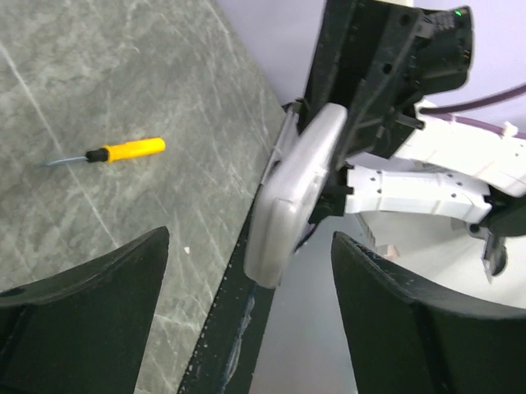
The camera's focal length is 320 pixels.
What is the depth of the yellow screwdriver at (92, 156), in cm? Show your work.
Real size ≈ 13.4 cm
Endpoints: (41, 164), (164, 145)
Size in pixels = √((164 − 41)² + (164 − 145)²) = 124 px
Depth = focal length × real size / size in pixels = 320 × 13.4 / 124 = 34.6 cm
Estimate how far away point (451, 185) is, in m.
0.454
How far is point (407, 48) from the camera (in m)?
0.212
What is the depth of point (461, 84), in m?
0.310
